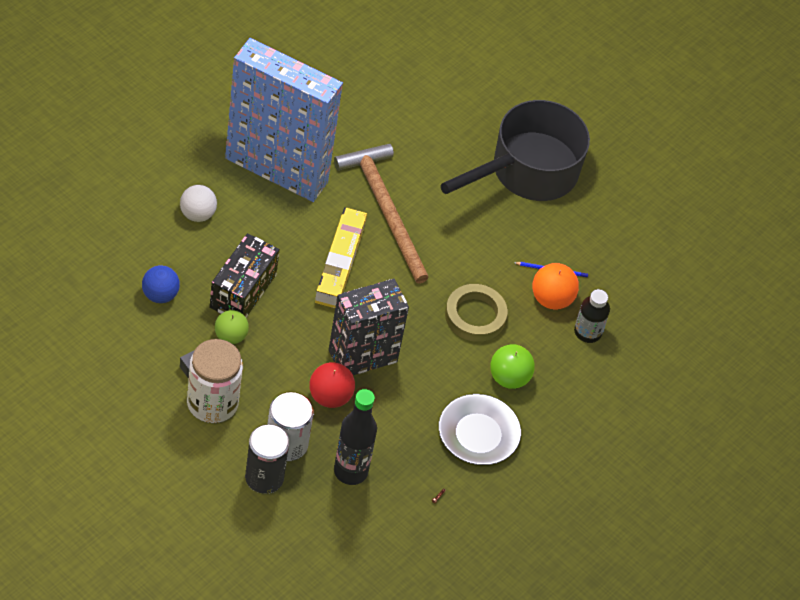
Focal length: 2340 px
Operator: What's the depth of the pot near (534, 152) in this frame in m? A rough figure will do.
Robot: 4.5 m
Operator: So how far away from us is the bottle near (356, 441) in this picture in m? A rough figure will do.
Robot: 3.9 m
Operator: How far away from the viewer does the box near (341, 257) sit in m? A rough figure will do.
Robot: 4.2 m
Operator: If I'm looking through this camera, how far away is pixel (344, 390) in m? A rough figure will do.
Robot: 4.0 m
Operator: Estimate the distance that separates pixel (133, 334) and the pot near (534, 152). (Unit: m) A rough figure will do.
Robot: 0.9 m
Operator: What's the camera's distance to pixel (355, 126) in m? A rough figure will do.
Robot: 4.4 m
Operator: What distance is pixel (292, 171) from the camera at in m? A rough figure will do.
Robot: 4.3 m
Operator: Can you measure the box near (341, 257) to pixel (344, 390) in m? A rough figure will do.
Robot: 0.3 m
